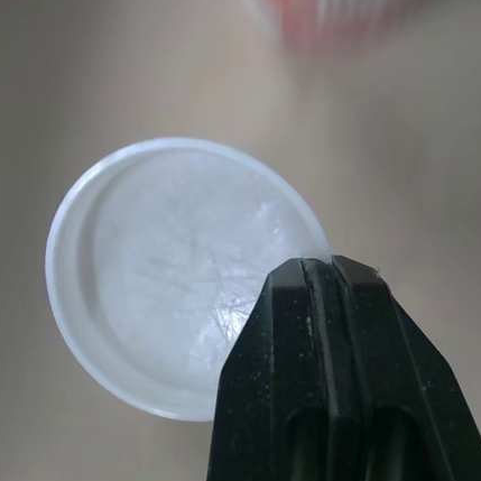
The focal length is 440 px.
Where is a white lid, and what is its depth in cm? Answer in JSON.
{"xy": [168, 237], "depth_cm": 10.8}
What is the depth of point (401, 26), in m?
0.141
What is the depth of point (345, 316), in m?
0.068
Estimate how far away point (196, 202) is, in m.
0.106
